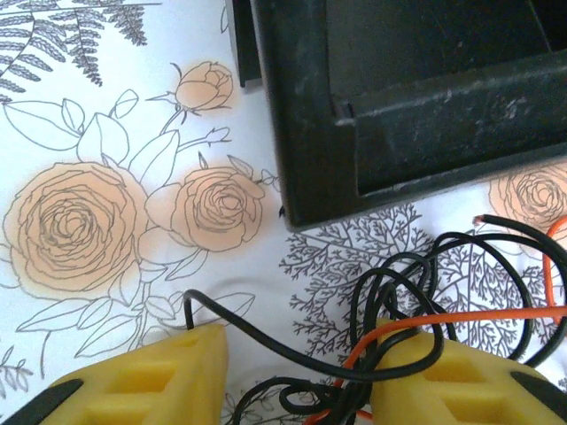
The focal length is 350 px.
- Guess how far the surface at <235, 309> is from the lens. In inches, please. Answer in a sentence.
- The surface at <235, 309> sits 3.9 inches from the camera.
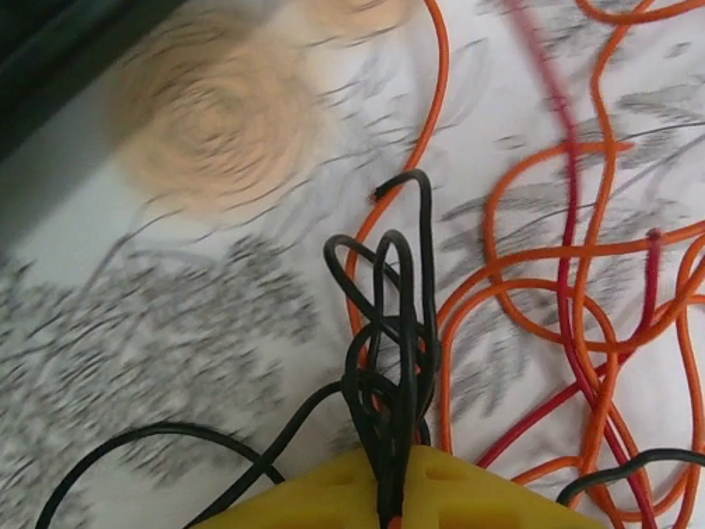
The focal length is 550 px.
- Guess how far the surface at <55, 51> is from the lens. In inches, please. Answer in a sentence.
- The surface at <55, 51> sits 2.9 inches from the camera.
